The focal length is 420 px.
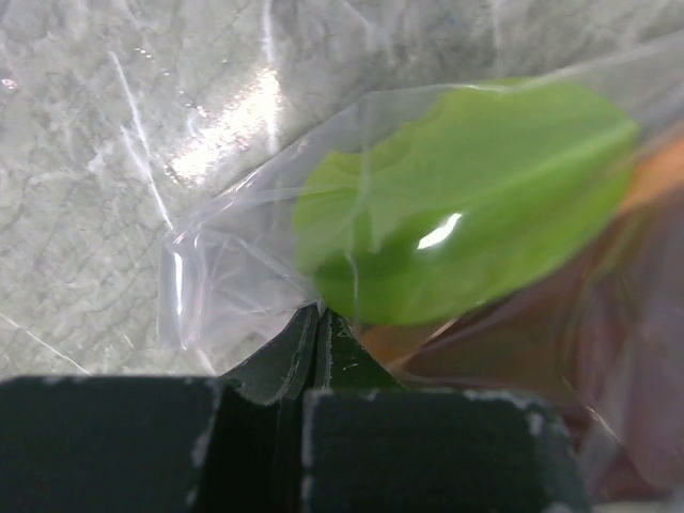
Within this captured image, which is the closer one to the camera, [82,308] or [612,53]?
[612,53]

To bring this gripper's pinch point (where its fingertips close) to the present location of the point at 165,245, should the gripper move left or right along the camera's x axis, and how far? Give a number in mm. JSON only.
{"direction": "left", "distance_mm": 59}

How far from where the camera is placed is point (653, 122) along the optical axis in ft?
0.454

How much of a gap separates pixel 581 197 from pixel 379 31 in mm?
87

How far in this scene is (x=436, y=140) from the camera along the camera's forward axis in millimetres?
136

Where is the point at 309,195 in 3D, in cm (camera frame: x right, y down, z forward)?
(-1.0, -2.2, 14.2)

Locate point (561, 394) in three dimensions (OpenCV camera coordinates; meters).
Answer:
(0.092, 0.057, 0.173)

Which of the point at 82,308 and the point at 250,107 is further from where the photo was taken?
the point at 82,308

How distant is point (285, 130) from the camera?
0.458ft

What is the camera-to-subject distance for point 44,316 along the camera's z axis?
0.163 metres

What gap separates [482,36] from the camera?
131mm

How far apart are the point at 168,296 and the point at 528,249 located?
5.32 inches

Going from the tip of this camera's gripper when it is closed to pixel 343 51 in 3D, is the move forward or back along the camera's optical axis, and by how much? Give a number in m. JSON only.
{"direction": "back", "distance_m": 0.018}

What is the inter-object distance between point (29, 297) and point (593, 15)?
0.222m

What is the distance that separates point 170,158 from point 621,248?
0.164 metres

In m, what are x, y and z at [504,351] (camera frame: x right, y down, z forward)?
(0.066, 0.037, 0.167)

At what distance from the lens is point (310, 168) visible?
14.3 cm

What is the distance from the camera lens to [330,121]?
139 mm

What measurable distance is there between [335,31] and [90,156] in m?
0.091

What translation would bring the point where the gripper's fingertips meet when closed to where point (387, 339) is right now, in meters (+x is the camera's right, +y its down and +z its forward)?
(0.024, 0.013, 0.012)

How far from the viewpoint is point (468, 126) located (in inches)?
5.31

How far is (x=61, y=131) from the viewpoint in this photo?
0.449 feet

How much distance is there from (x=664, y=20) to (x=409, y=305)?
0.122m

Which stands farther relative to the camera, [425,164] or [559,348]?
[559,348]

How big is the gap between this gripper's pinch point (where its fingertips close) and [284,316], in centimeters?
2.1
